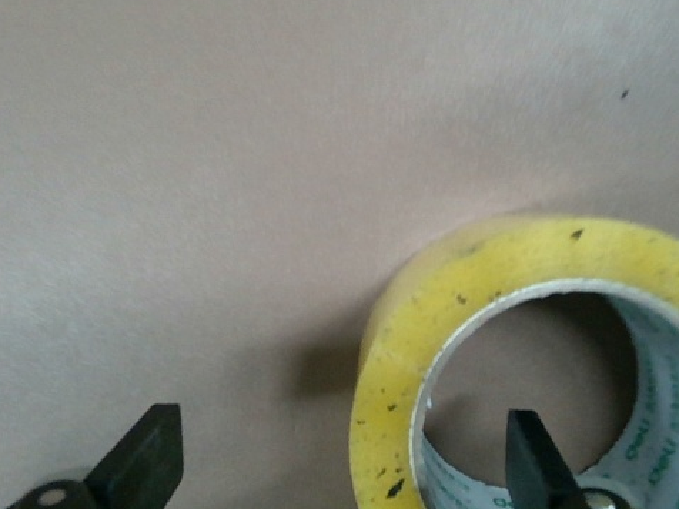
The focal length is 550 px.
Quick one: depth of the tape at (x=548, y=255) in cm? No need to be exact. It's about 13 cm away.
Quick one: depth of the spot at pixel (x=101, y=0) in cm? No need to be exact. It's about 18 cm away.
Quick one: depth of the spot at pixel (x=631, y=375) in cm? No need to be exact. It's about 18 cm away.
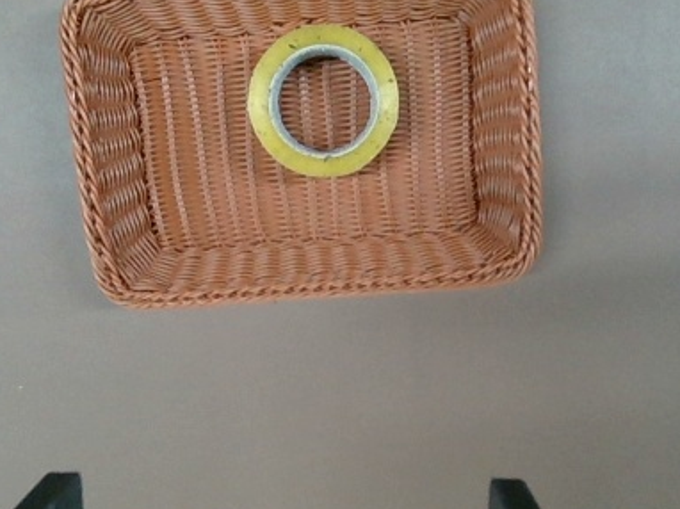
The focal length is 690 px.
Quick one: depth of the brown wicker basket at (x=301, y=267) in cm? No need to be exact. It's about 56 cm away.
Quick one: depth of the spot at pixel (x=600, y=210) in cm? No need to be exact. It's about 59 cm away.
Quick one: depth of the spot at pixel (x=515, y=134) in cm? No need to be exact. It's about 53 cm away.
